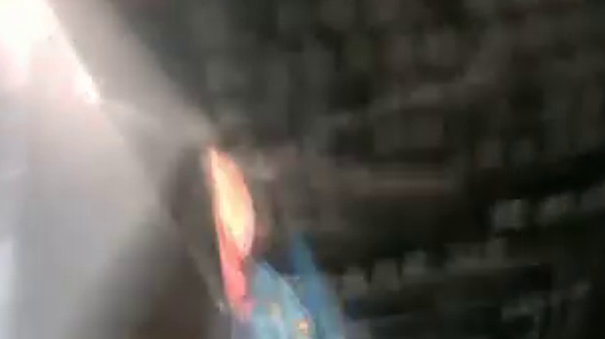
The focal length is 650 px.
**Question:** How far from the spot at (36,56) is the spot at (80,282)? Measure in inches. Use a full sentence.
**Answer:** Measured point to point, the spot at (80,282) and the spot at (36,56) are 5.0 inches apart.

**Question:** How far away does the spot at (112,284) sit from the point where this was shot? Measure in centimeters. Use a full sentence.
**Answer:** Looking through the camera, the spot at (112,284) is about 20.4 centimeters away.

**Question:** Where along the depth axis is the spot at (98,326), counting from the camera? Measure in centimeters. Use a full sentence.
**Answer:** The spot at (98,326) has a depth from the camera of 19.4 centimeters.

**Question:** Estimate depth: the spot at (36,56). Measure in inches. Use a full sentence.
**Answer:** The spot at (36,56) lies at roughly 11.4 inches from the camera.

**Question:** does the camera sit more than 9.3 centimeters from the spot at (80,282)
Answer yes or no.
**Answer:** yes

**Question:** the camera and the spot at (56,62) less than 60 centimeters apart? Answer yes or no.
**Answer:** yes

